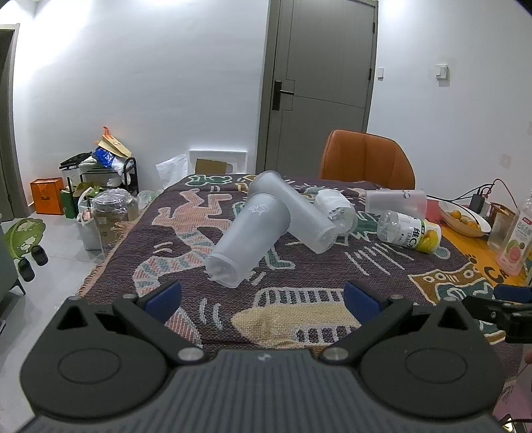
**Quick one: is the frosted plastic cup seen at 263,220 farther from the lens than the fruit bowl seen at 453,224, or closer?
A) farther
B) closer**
B

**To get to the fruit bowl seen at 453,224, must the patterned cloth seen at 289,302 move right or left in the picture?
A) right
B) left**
A

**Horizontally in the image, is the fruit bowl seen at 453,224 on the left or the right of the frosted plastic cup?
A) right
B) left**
A

